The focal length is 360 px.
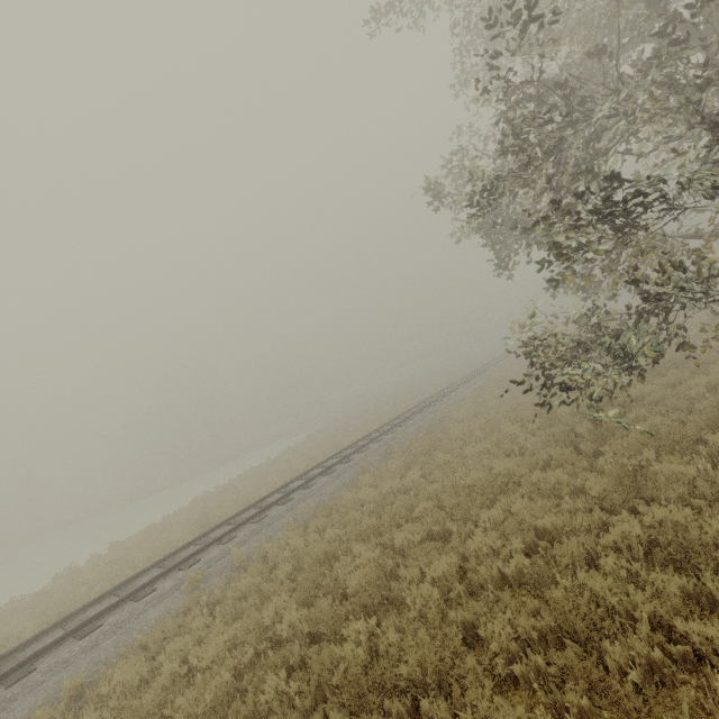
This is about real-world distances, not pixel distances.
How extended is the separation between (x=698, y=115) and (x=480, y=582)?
25.0 ft

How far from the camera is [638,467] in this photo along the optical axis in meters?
7.15

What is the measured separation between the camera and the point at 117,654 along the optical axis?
24.3 ft

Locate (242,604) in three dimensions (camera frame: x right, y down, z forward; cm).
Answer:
(-246, 513, 752)

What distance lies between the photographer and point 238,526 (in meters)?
11.9

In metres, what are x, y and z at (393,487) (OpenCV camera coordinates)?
(1.04, 3.87, 10.92)

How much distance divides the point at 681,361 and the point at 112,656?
57.6 feet

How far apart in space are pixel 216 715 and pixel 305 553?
11.6ft

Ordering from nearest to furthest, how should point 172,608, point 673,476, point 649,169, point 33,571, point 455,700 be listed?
point 455,700 → point 673,476 → point 649,169 → point 172,608 → point 33,571

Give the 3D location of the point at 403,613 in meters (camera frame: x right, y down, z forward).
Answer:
(0.73, 4.20, 5.94)

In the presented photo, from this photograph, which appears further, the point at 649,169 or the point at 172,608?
the point at 172,608

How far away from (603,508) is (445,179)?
393 inches

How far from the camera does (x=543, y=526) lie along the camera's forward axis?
6.31 meters

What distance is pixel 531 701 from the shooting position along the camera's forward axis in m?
3.83

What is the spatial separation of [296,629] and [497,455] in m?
7.18

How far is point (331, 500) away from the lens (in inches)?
460

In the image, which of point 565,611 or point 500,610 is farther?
point 500,610

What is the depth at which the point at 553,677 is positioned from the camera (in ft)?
12.8

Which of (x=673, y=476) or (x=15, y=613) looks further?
(x=15, y=613)

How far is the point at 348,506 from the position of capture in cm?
1096

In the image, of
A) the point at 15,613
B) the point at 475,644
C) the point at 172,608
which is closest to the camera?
the point at 475,644
